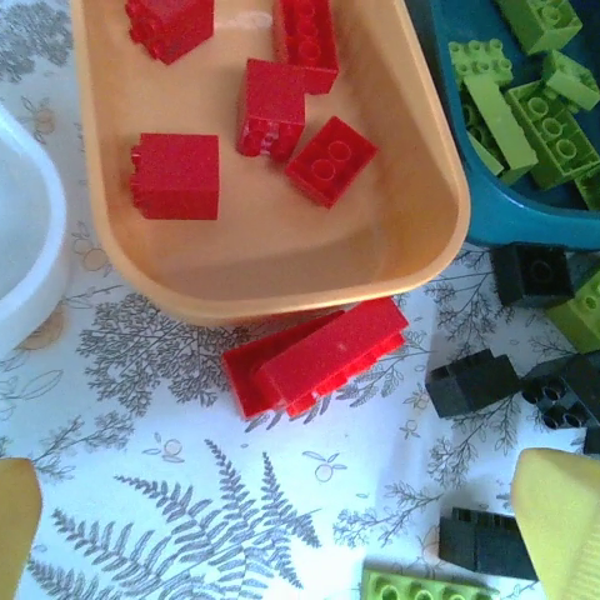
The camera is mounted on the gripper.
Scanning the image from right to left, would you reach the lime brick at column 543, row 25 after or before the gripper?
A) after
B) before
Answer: B)
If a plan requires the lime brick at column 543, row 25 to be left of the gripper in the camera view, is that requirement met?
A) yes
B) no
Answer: B)
